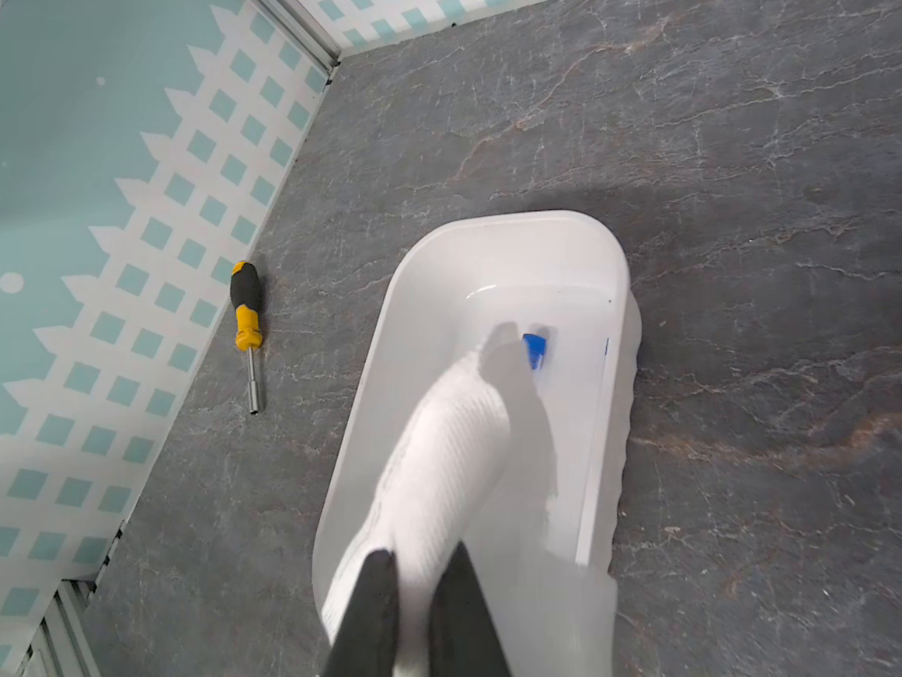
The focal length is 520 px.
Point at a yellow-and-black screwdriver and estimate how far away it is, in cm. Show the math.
Pixel: (245, 292)
Endpoints: (243, 261), (259, 408)
Apparent size = √((259 − 243)² + (408 − 261)²) = 148 px
Real size ≈ 16.7 cm
Depth = focal length × real size ÷ apparent size = 520 × 16.7 ÷ 148 = 58.7 cm
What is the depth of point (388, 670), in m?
0.066
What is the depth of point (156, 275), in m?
0.666
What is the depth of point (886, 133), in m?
0.274
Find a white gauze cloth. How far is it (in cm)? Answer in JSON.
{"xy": [447, 457], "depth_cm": 9.0}
